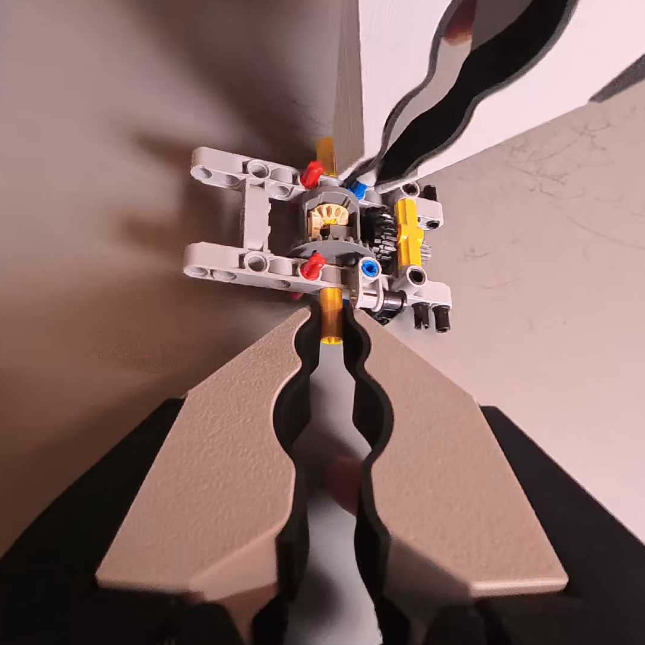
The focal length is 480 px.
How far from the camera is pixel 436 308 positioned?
0.529 feet

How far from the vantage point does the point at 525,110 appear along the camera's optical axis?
4.64 inches

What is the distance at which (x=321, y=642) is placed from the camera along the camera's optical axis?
0.132 metres

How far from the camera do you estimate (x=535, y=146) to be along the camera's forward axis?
7.79 inches

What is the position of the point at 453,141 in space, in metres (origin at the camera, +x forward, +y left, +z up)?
(0.128, -0.035, 0.047)

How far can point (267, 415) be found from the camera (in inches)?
3.56

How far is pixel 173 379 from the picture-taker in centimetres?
15.2

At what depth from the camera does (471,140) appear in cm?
12.8

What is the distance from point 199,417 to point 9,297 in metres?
0.101

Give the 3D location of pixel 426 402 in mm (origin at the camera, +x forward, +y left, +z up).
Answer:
(94, -21, -16)

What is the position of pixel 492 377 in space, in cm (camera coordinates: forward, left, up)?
(16.4, -5.9, -2.0)

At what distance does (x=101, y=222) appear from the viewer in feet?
0.545

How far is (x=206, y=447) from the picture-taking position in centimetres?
8.4
